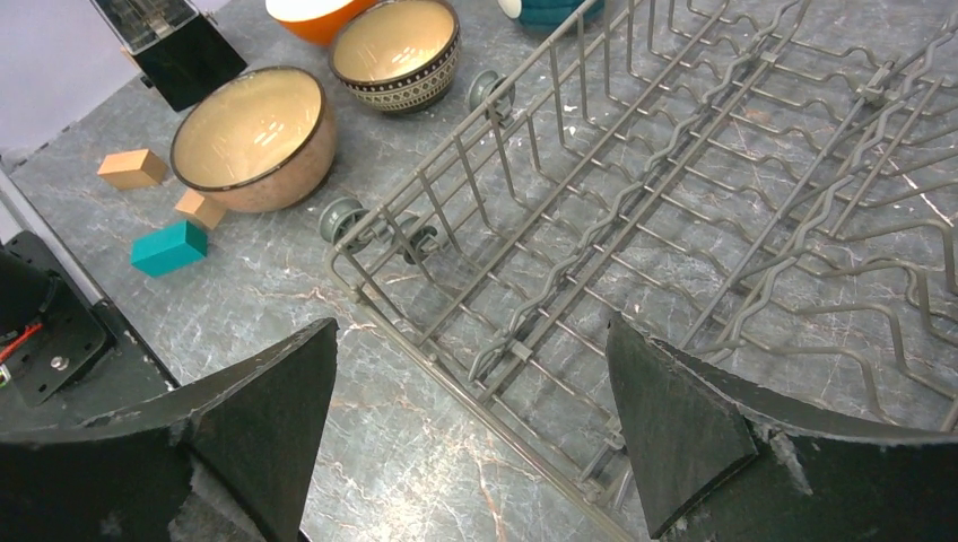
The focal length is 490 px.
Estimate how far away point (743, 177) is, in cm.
32.8
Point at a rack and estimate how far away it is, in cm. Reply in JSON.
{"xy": [710, 189], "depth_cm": 33.0}
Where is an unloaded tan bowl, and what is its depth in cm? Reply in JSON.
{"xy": [254, 140], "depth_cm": 41.8}
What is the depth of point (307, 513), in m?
0.28
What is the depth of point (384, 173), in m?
0.41
